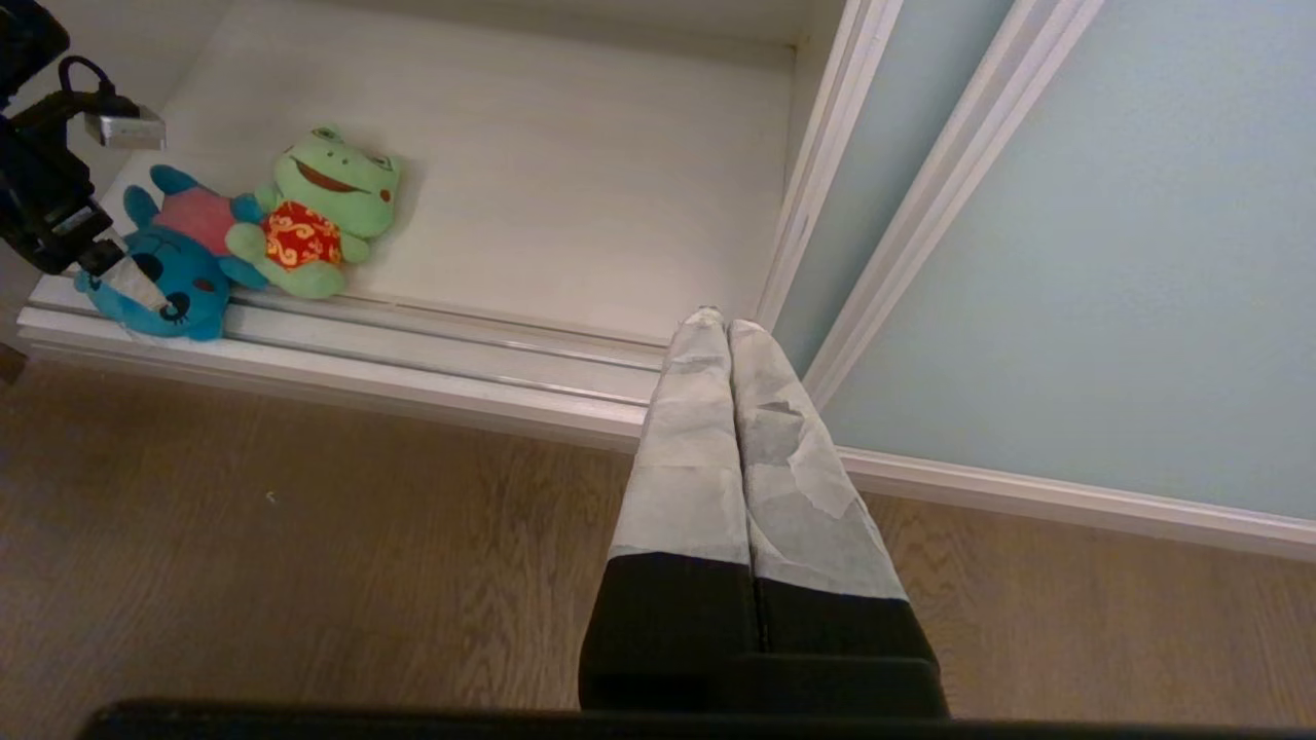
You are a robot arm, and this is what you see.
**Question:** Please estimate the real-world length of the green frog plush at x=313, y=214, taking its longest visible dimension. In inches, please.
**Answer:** 6.8 in

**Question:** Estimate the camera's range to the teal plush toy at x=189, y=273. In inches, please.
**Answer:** 26.7 in

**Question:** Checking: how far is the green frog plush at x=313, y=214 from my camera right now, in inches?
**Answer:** 27.8 in

